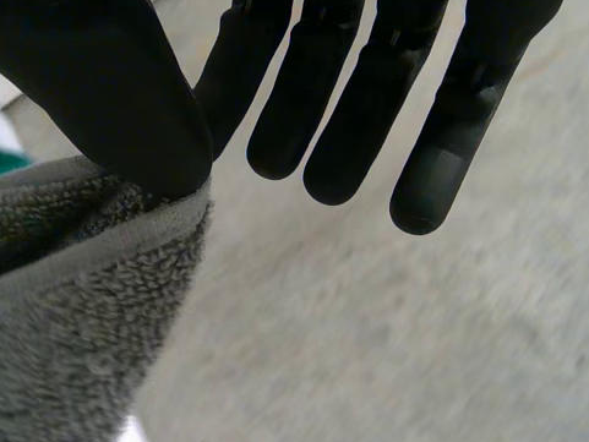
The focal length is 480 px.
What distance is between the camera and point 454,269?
2.345 ft

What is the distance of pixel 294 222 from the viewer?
779 millimetres

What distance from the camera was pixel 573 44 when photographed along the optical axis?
2.459 ft

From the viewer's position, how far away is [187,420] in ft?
2.433

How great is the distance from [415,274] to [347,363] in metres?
0.165

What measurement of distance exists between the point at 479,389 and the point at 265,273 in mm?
349

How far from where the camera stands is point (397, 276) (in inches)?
28.71

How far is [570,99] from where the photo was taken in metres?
0.732

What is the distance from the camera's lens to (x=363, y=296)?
73.2cm

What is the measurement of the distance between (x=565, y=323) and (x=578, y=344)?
3.0 centimetres

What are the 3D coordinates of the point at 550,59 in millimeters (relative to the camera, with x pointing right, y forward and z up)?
(391, 751, 247)

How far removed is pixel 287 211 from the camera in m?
0.786

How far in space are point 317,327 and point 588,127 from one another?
0.493m

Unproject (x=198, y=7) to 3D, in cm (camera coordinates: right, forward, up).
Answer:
(-18.4, 91.5, 41.1)

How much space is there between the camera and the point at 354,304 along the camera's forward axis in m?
0.732

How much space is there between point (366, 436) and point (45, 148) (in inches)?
30.55

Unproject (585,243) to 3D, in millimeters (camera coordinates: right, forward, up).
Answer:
(404, 687, -31)

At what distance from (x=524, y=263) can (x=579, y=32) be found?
0.370 m
